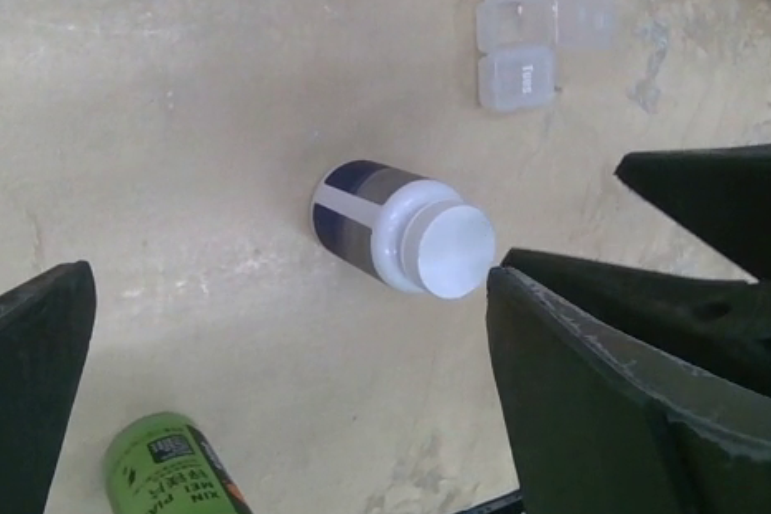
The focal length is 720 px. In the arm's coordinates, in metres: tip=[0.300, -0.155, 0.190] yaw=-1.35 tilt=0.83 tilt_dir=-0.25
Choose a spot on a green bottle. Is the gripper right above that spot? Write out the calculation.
Green bottle: pixel (181, 506)
Where the gripper would land: (118, 169)
Error right in the image ≈ 0.009 m
Error up in the image ≈ -0.122 m
Image right, in the arm's axes = (cos(yaw), sin(yaw)) = (cos(-1.35), sin(-1.35)) = (0.219, -0.976)
Image up, in the arm's axes = (-sin(yaw), cos(yaw)) = (0.976, 0.219)
Move = error right × image right + error up × image up = 0.009 × (0.219, -0.976) + (-0.122) × (0.976, 0.219) = (-0.117, -0.036) m
Target = tip + move = (0.300, -0.155) + (-0.117, -0.036) = (0.183, -0.191) m
Distance to move = √((-0.117)² + (-0.036)²) = 0.122 m
Lined up (within 0.02 m)? 0.122 ≥ 0.02, so no
